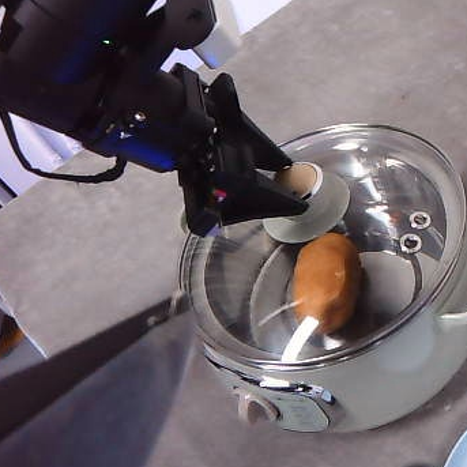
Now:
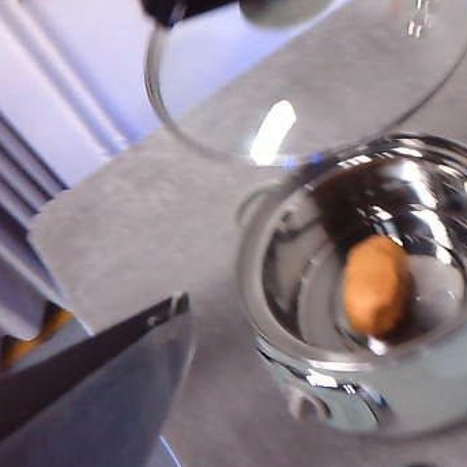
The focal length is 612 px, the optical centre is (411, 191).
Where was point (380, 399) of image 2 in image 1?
[330, 397]
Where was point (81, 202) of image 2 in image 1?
[26, 212]
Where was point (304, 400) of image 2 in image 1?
[252, 404]
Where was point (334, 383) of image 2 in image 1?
[283, 384]
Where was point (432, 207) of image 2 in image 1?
[382, 202]
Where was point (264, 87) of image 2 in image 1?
hidden
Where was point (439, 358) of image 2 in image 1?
[388, 352]
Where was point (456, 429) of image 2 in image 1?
[413, 423]
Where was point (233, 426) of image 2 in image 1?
[187, 433]
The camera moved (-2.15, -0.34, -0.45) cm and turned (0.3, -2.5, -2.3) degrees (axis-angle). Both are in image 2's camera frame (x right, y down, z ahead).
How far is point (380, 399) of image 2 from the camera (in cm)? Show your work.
Same point in image 1: (330, 397)
Lens distortion: small
With the camera's turn undone = (330, 397) rotated by (-0.3, 2.5, 2.3) degrees = (349, 397)
Shift in x = 349 − 380 = -31 px
Pixels from centre = 349 − 411 = -62 px
Depth = (focal length × move right − pixels from centre × move ahead) ÷ shift = (612 × (-2.15) − (-62) × (-0.45)) ÷ (-31) = (-1315.8 − 27.9) ÷ (-31) = -1343.7 ÷ (-31) = 43.3 cm
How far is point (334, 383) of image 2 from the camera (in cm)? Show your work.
Same point in image 1: (283, 384)
Lens distortion: small
With the camera's turn undone = (283, 384) rotated by (-0.3, 2.5, 2.3) degrees = (303, 381)
Shift in x = 303 − 334 = -31 px
Pixels from centre = 303 − 411 = -108 px
Depth = (focal length × move right − pixels from centre × move ahead) ÷ shift = (612 × (-2.15) − (-108) × (-0.45)) ÷ (-31) = (-1315.8 − 48.6) ÷ (-31) = -1364.4 ÷ (-31) = 44.0 cm
